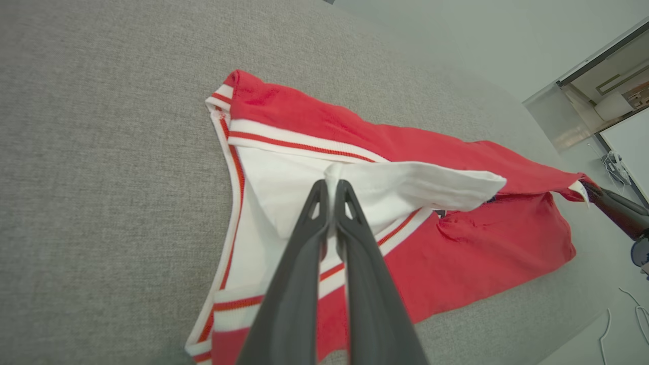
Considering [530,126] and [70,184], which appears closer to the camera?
[70,184]

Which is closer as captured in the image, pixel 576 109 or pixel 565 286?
pixel 565 286

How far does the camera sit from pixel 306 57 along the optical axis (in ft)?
0.791

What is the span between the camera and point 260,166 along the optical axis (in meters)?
0.157

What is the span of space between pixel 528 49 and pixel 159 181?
112.6cm

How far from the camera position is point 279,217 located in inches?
5.75

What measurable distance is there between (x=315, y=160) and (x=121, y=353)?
0.462 ft

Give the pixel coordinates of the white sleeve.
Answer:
(405, 184)

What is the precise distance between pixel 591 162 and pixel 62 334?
3601 millimetres

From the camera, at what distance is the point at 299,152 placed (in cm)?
17.1

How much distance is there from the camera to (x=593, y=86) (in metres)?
3.150

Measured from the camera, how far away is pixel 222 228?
0.140 metres

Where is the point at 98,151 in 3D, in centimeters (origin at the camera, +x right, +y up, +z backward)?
(-12.0, 1.2, -12.7)

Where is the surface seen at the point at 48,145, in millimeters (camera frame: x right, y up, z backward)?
(-140, 14, -117)

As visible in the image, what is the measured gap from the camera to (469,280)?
0.663 ft

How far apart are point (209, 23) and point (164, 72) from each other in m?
0.071

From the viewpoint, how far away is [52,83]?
0.130 metres

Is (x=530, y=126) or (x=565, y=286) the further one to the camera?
(x=530, y=126)
